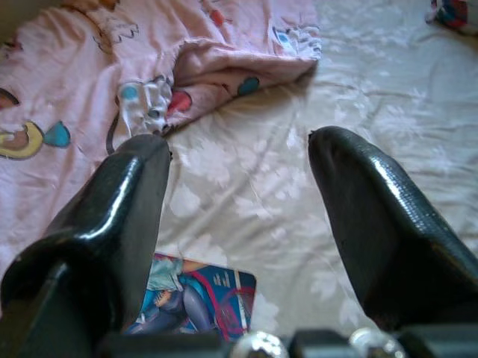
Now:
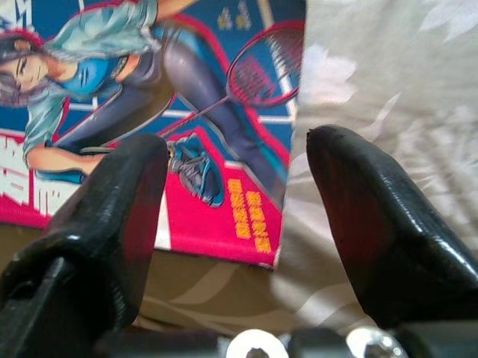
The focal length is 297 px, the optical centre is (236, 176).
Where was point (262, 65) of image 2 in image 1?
[233, 309]
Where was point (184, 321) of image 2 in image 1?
out of view
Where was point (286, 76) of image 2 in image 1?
[245, 318]
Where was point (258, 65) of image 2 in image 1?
[231, 309]
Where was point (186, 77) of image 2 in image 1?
[194, 310]
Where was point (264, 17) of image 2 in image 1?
[236, 282]
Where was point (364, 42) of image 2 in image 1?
[283, 296]
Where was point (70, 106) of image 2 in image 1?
hidden
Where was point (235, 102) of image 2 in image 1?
[218, 329]
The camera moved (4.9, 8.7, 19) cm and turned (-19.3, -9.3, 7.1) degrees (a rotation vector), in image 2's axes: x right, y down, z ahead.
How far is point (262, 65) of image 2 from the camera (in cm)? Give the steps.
In image 1: (233, 309)
Lens distortion: small
Without the rotation = (233, 309) rotated by (19.3, 9.3, -7.1) degrees = (290, 199)
Disparity in y = 199 - 65 = 134 px
Pixels from centre = 199 - 176 = 23 px
Depth = (focal length * move down - pixels from centre * move ahead) / disparity = (297 * 8.7 - 23 * 19) / 134 = (2583.9 - 437) / 134 = 2146.9 / 134 = 16.0 cm
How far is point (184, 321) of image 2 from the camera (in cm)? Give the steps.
In image 1: out of view, so can't triangulate
Estimated depth ~ 16.8 cm
